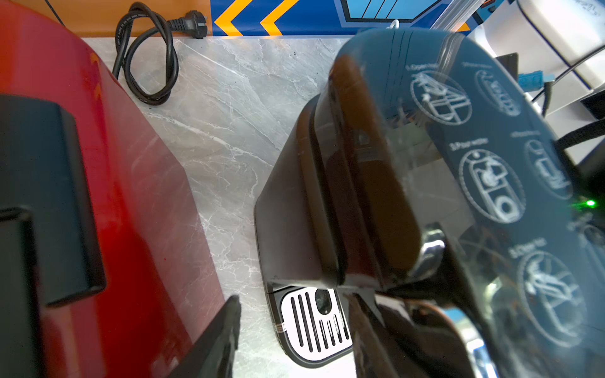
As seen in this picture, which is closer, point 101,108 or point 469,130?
point 469,130

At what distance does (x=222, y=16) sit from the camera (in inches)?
14.39

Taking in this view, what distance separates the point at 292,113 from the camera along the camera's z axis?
1.168 ft

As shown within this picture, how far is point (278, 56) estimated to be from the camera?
15.33 inches

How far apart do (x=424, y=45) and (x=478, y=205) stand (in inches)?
2.64

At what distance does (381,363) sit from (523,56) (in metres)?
0.272

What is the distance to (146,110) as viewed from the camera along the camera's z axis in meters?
0.290

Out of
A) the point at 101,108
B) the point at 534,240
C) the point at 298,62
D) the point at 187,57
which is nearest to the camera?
the point at 534,240

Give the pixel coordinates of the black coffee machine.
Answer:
[425, 164]

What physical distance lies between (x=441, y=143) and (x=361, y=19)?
1.776ft

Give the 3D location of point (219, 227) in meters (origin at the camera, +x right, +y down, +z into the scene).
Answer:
(-0.096, 0.050, 0.268)

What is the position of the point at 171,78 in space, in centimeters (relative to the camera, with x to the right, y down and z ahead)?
(-15.4, -12.3, 26.1)

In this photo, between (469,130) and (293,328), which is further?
(293,328)

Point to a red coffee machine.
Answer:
(130, 196)

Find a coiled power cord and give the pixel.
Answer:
(147,59)

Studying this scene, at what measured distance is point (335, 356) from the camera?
256mm

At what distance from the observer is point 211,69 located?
1.118 feet

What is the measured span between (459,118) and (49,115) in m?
0.153

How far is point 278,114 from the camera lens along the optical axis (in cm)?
34.8

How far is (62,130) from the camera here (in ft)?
0.270
